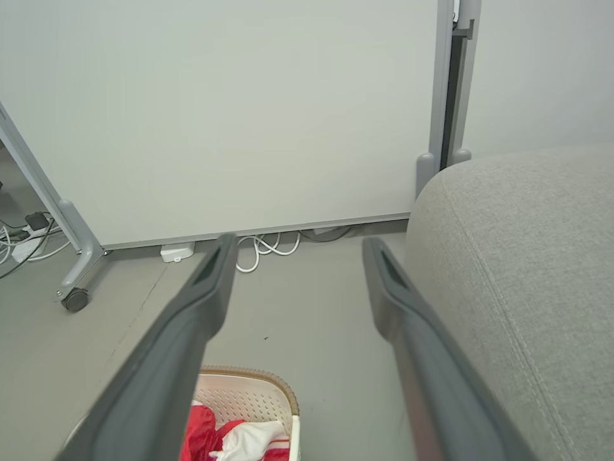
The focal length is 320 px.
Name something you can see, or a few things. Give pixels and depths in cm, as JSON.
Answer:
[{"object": "clothing", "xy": [235, 438], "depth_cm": 42.9}, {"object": "seat", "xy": [574, 255], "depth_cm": 26.2}, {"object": "basket", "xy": [254, 390], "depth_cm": 45.4}]

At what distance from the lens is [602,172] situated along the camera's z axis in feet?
1.13

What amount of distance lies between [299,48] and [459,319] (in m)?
0.55

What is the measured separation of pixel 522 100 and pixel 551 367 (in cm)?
62.4

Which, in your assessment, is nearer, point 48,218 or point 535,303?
point 535,303

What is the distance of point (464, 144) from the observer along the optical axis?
702 millimetres

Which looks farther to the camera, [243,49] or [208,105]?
[208,105]

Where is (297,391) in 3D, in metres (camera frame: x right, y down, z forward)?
(-0.019, 0.292, 0.564)

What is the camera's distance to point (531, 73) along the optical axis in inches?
23.63

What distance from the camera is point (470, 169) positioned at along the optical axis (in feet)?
1.41

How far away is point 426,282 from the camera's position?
0.39 m

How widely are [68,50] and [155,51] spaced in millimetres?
182

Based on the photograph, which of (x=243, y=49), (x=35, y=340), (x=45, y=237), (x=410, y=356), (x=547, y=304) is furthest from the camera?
(x=45, y=237)

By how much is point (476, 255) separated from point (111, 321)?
2.710 feet

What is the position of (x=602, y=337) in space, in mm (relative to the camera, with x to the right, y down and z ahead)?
(203, 73, 207)

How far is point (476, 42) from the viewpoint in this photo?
0.57 m

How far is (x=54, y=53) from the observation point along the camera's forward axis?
602 millimetres

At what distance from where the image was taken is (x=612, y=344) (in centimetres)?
20.1
